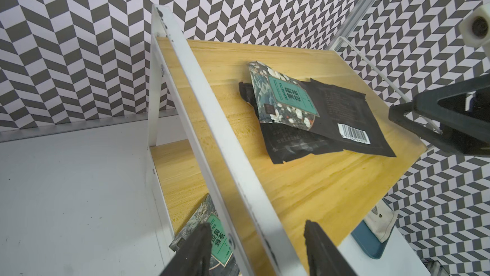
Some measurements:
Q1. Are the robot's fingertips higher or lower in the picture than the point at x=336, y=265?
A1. In the picture, the robot's fingertips appear higher than the point at x=336, y=265.

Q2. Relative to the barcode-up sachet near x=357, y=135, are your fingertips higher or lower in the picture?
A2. In the picture, the fingertips appear lower than the barcode-up sachet near x=357, y=135.

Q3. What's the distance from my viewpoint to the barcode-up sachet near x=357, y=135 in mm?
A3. The camera is 196mm from the barcode-up sachet near x=357, y=135.

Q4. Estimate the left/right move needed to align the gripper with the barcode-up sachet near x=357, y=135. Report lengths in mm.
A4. 118mm right, roughly.

